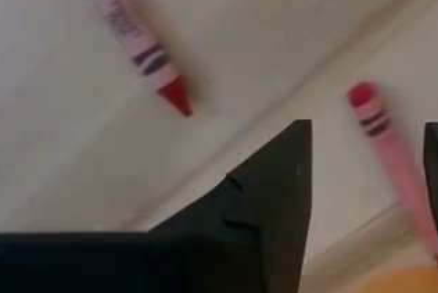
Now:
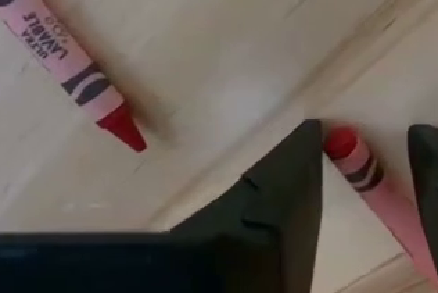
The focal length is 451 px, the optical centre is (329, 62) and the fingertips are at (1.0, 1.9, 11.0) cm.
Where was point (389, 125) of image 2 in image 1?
[400, 86]
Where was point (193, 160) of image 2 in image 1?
[228, 126]
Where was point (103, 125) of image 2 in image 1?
[161, 93]
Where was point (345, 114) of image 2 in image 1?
[363, 77]
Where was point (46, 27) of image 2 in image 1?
[127, 11]
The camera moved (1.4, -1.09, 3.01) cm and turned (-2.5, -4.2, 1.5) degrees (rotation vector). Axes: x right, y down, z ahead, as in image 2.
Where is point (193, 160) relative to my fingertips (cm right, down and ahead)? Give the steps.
Match in image 1: (228, 126)
Lens distortion: small
With the camera's turn undone = (228, 126) rotated by (2.5, 4.2, -1.5) degrees = (264, 107)
Parallax in x = 264 - 193 = 71 px
Pixels from centre = 264 - 329 = -65 px
Depth = (focal length · move right - pixels from centre · move ahead) / parallax = (451 · 1.4 - (-65) · 3.01) / 71 = (631.4 - (-195.65)) / 71 = 827.05 / 71 = 11.6 cm
Right of the camera = (x - centre x) · depth / focal length = (193 - 329) · 11.6 / 451 = -3.5 cm
Down from the camera = (y - centre y) · depth / focal length = (160 - 62) · 11.6 / 451 = 2.5 cm
From the fingertips = (right, down, depth) - fingertips = (-3.5, 2.5, 11.6) - (1.0, 1.9, 11.0) = (-4.5, 0.6, 0.6) cm
Would closing now pinch that exact spot? maybe
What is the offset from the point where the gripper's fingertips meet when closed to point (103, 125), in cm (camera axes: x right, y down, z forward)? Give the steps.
Match in image 1: (161, 93)
Lens distortion: small
With the camera's turn undone = (161, 93) rotated by (2.5, 4.2, -1.5) degrees = (199, 77)
Parallax in x = 199 - 103 = 96 px
Pixels from centre = 199 - 329 = -130 px
Depth = (focal length · move right - pixels from centre · move ahead) / parallax = (451 · 1.4 - (-130) · 3.01) / 96 = (631.4 - (-391.3)) / 96 = 1022.7 / 96 = 10.7 cm
Right of the camera = (x - centre x) · depth / focal length = (103 - 329) · 10.7 / 451 = -5.4 cm
Down from the camera = (y - centre y) · depth / focal length = (125 - 62) · 10.7 / 451 = 1.5 cm
From the fingertips = (right, down, depth) - fingertips = (-5.4, 1.5, 10.7) - (1.0, 1.9, 11.0) = (-6.4, -0.4, -0.3) cm
Would closing now pinch that exact spot? no
